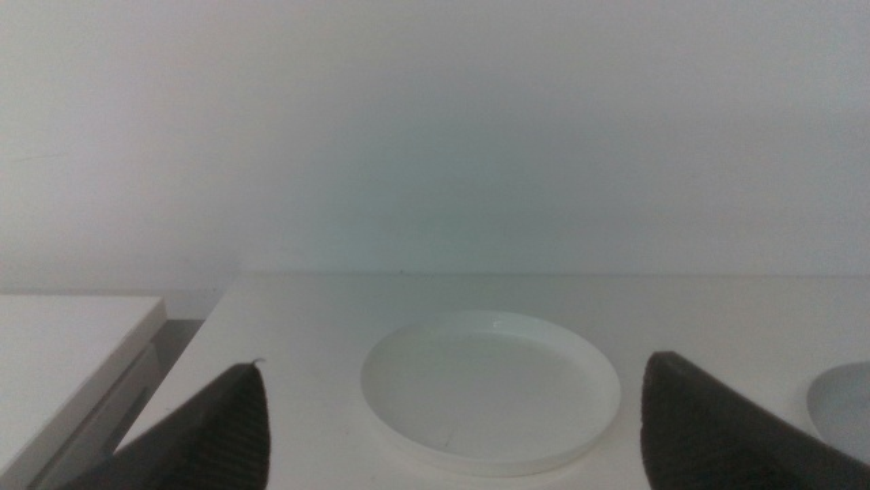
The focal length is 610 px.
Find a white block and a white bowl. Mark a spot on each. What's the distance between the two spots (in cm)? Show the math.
White block: pixel (70, 355), depth ≈ 50.6 cm
White bowl: pixel (490, 389), depth ≈ 46.2 cm
Offset in the image plane ≈ 34.0 cm
Depth offset = 50.6 - 46.2 = 4.4 cm
Distance = √(offset in the image plane² + depth offset²) = √(34.0² + 4.4²) = 34.3 cm
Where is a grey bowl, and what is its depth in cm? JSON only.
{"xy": [843, 407], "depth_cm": 44.2}
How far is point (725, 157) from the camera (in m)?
0.61
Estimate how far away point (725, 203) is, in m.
0.63
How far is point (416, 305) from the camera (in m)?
0.60
